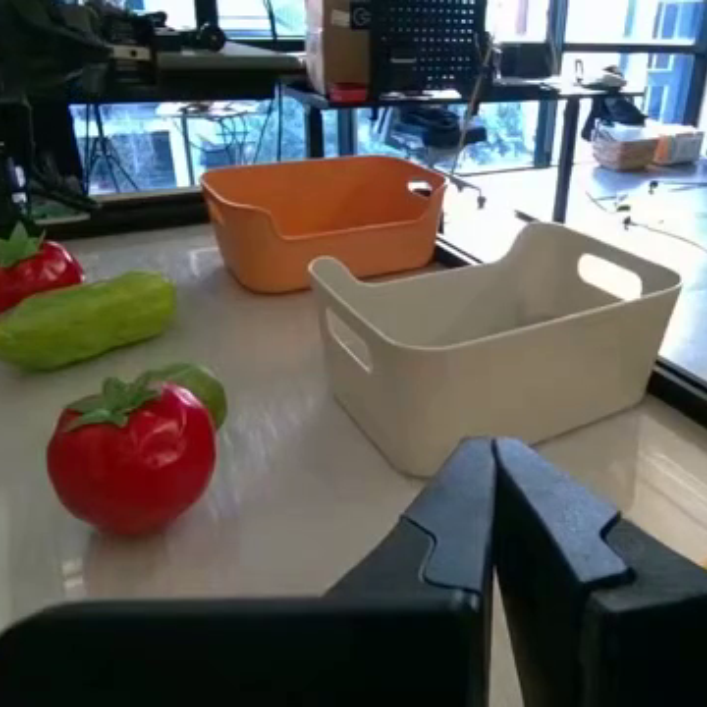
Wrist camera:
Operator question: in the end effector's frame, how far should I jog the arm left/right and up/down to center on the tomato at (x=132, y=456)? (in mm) left: 137, down: 74
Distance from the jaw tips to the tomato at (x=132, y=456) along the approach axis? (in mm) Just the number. 132
